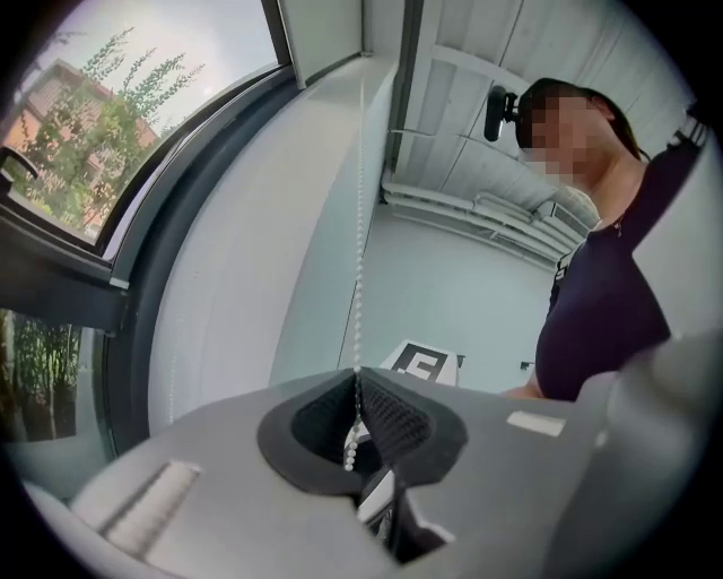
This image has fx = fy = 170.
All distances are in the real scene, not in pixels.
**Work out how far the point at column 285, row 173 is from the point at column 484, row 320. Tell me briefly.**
2.22 m

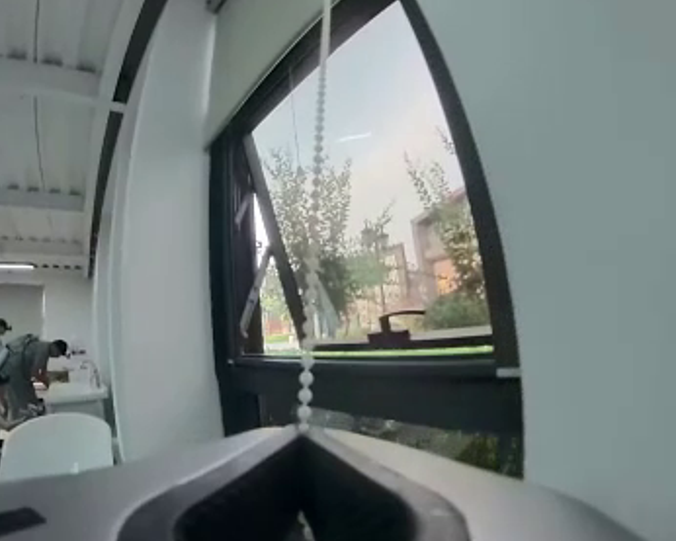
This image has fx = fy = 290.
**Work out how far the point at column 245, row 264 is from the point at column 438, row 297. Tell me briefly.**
0.57 m

